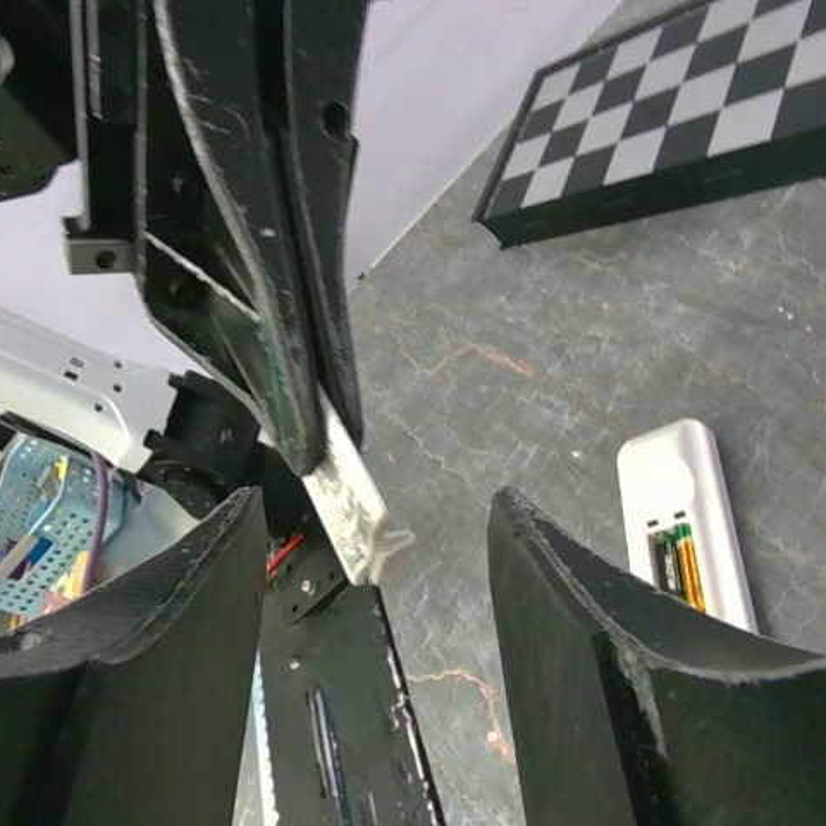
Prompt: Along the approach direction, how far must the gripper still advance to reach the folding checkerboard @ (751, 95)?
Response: 322 mm

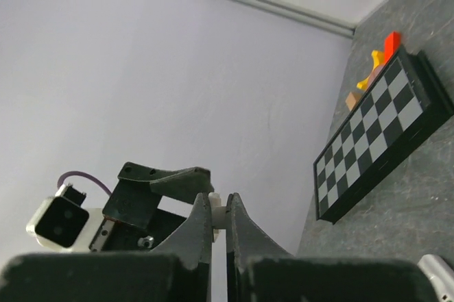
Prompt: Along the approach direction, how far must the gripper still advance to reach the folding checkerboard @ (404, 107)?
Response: 248 mm

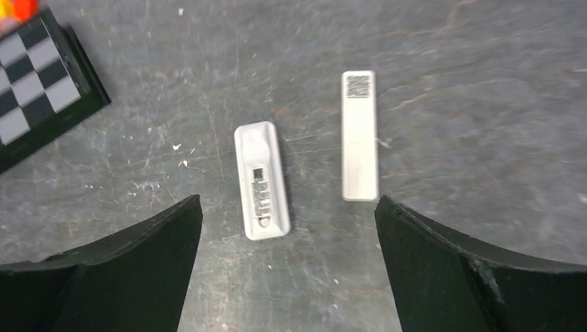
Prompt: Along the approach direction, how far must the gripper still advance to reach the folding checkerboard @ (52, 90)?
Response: 225 mm

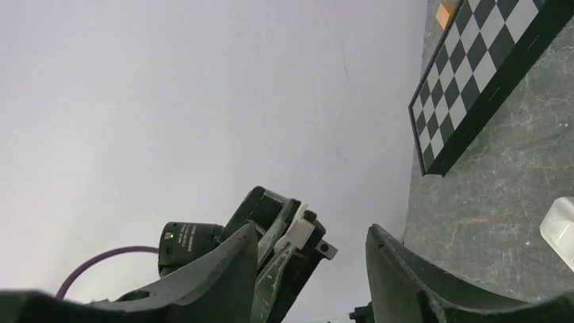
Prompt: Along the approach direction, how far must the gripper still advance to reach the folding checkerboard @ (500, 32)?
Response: 296 mm

